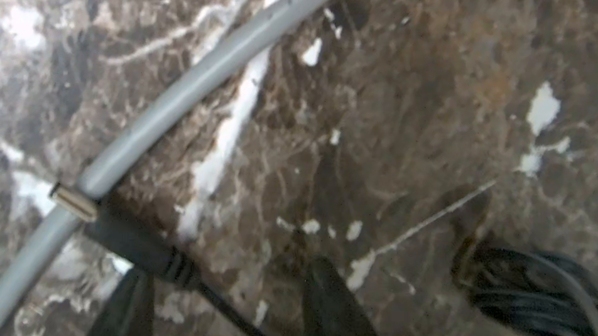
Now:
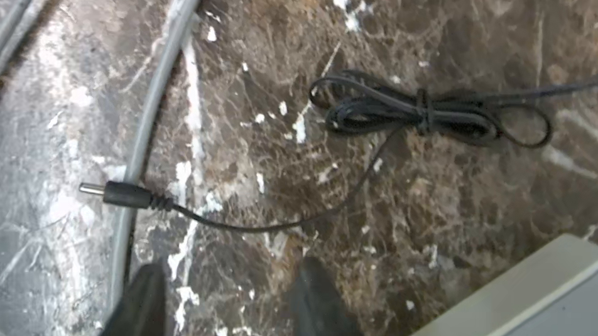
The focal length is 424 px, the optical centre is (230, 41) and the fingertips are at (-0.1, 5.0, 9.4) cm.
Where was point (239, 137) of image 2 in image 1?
[265, 237]
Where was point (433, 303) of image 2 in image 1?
out of view
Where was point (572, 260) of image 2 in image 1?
out of view
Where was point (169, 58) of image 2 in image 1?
[233, 62]
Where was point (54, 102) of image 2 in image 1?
out of view
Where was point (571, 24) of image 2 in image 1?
out of view
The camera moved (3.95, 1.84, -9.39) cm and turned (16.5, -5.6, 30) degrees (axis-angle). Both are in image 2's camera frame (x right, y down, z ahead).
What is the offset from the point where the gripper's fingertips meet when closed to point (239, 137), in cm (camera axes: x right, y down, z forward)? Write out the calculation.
In image 1: (265, 237)
Lens distortion: small
Corrected for the turn = (265, 237) rotated by (-16.5, 5.6, -30) degrees = (467, 345)
Shift in x = 467 - 239 = 228 px
Pixels from centre = 467 - 230 = 237 px
Depth = (focal length * move right - pixels from centre * move ahead) / shift = (424 * 3.95 - 237 * (-9.39)) / 228 = (1674.8 - (-2225.43)) / 228 = 3900.23 / 228 = 17.1 cm
Right of the camera ~ 0.4 cm
Down from the camera ~ 3.6 cm
Offset = (right, down, depth) - fingertips = (0.4, 3.6, 17.1) - (-0.1, 5.0, 9.4) = (0.5, -1.4, 7.7) cm
Between the fingers? no
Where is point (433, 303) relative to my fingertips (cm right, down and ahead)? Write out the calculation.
In image 1: out of view, so can't triangulate
Depth ~ 16.7 cm
Right of the camera ~ 8.0 cm
Down from the camera ~ 9.7 cm
Offset = (right, down, depth) - fingertips = (8.0, 9.7, 16.7) - (-0.1, 5.0, 9.4) = (8.1, 4.7, 7.3) cm
Between the fingers? no
